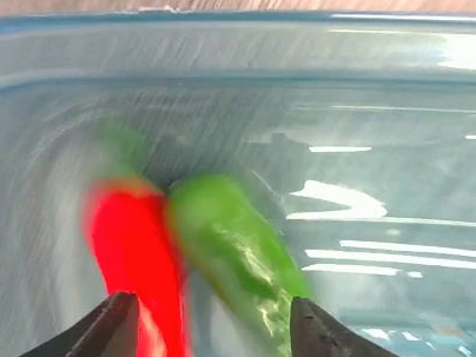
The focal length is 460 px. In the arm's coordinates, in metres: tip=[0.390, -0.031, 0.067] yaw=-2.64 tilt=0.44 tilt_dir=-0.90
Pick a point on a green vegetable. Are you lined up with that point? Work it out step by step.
Green vegetable: at (224, 237)
Going straight down, the gripper lands at: (218, 269)
Offset right in the image ≈ 0.002 m
Offset up in the image ≈ 0.012 m
Image right, in the arm's axes = (cos(yaw), sin(yaw)) = (cos(-2.64), sin(-2.64)) = (-0.877, -0.481)
Image up, in the arm's axes = (-sin(yaw), cos(yaw)) = (0.481, -0.877)
Move = offset right × image right + offset up × image up = 0.002 × (-0.877, -0.481) + 0.012 × (0.481, -0.877) = (0.004, -0.011) m
Goal = tip + move = (0.390, -0.031) + (0.004, -0.011) = (0.394, -0.042) m
Distance to move = √(0.004² + (-0.011)²) = 0.012 m
Lined up (within 0.02 m)? 0.012 < 0.02, so yes
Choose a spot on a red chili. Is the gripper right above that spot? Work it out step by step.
Red chili: at (130, 240)
Going straight down, the gripper lands at: (218, 269)
Offset right in the image ≈ -0.032 m
Offset up in the image ≈ 0.011 m
Image right, in the arm's axes = (cos(yaw), sin(yaw)) = (cos(-2.64), sin(-2.64)) = (-0.877, -0.481)
Image up, in the arm's axes = (-sin(yaw), cos(yaw)) = (0.481, -0.877)
Move = offset right × image right + offset up × image up = -0.032 × (-0.877, -0.481) + 0.011 × (0.481, -0.877) = (0.033, 0.006) m
Goal = tip + move = (0.390, -0.031) + (0.033, 0.006) = (0.423, -0.025) m
Distance to move = √(0.033² + 0.006²) = 0.034 m
Lined up (within 0.02 m)? 0.034 ≥ 0.02, so no
